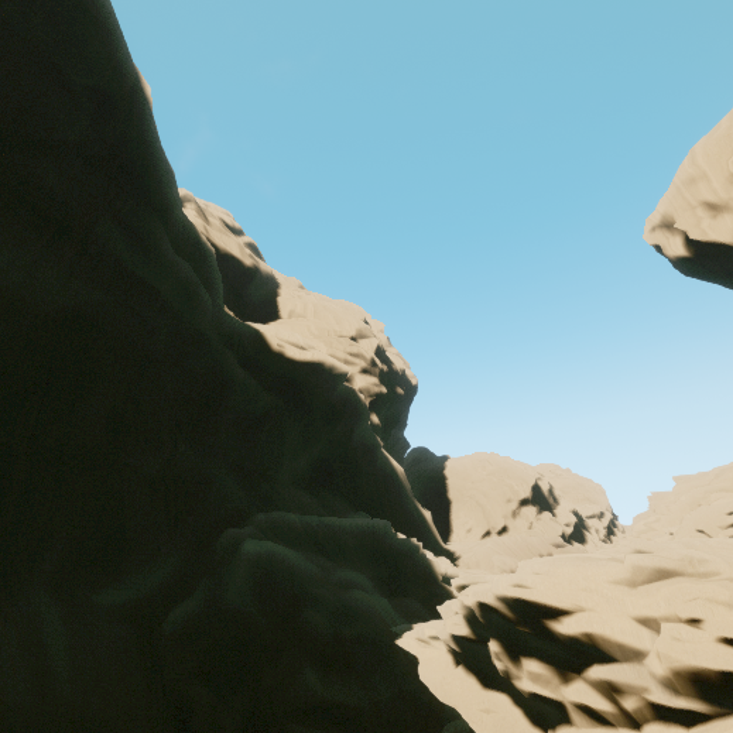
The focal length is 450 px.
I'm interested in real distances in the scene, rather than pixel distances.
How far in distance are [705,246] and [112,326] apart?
2903cm

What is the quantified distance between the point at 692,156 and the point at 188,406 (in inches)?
1112

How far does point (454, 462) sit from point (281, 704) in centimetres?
4480

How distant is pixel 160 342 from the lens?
67.7 ft

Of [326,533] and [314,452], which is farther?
[314,452]

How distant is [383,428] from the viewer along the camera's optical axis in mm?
52111

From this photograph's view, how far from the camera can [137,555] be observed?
51.8 ft

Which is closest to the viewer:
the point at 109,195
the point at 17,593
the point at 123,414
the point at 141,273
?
the point at 17,593

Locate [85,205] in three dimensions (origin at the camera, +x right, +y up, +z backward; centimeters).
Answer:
(-1027, 590, -1619)

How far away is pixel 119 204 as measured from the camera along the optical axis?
16951 mm

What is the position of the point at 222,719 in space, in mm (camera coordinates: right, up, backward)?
(-4600, -11155, -14929)

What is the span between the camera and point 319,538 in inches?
852

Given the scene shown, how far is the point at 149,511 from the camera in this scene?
1688 cm

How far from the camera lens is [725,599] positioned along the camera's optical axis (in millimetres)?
6773

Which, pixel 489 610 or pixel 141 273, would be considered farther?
pixel 141 273

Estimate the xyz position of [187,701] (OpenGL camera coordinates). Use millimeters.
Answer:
(-6182, -11425, -16100)

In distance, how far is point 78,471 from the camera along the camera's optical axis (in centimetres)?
1511

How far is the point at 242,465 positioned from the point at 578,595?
20166mm

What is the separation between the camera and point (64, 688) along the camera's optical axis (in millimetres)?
11506

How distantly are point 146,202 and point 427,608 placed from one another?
74.0 ft

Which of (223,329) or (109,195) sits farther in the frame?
(223,329)

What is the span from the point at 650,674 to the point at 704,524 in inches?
451

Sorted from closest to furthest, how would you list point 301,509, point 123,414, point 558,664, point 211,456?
point 558,664, point 123,414, point 211,456, point 301,509
